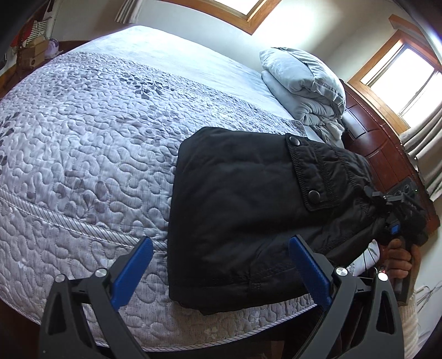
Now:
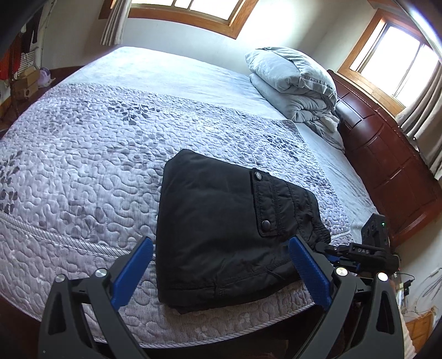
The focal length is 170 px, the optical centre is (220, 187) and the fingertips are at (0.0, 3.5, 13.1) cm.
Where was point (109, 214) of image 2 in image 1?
[113, 191]
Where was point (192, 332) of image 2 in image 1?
[202, 333]
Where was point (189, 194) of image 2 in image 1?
[213, 170]
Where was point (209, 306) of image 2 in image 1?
[240, 306]
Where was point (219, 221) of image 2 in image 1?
[252, 199]
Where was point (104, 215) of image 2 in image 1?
[106, 192]
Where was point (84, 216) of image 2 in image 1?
[82, 191]
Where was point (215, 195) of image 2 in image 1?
[244, 168]
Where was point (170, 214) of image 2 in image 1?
[189, 195]
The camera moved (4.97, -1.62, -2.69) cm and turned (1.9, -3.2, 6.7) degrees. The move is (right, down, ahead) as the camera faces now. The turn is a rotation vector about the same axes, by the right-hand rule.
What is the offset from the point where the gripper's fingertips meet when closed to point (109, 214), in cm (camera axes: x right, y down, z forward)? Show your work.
In image 1: (113, 191)
Lens distortion: too large to triangulate
Depth by eye ≈ 23.8 cm
Right of the camera ≈ -18.7 cm
Down from the camera ≈ 4.5 cm
Offset = (right, down, depth) - fingertips = (-18.7, 4.5, 23.8) - (0.0, 3.5, 13.1) = (-18.7, 1.0, 10.7) cm
Between the fingers? no
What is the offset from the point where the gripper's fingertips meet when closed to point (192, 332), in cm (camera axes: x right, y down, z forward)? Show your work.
In image 1: (202, 333)
Lens distortion: too large to triangulate
Depth by eye ≈ 18.6 cm
Right of the camera ≈ -4.2 cm
Down from the camera ≈ 22.1 cm
Offset = (right, down, depth) - fingertips = (-4.2, 22.1, 18.6) - (0.0, 3.5, 13.1) = (-4.2, 18.6, 5.5) cm
Between the fingers? no
